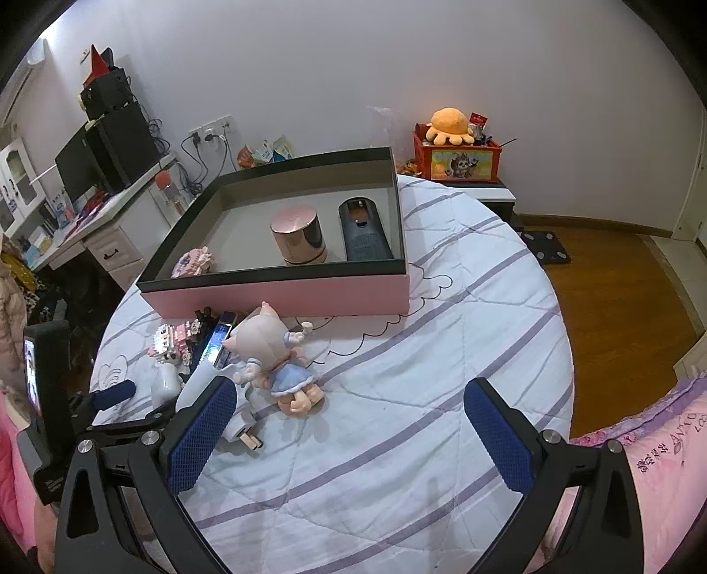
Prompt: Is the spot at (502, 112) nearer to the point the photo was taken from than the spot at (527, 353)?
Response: Nope.

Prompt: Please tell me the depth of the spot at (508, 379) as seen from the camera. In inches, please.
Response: It's 6.8 in away.

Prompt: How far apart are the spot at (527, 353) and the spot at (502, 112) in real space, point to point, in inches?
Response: Estimated: 48.9 in.

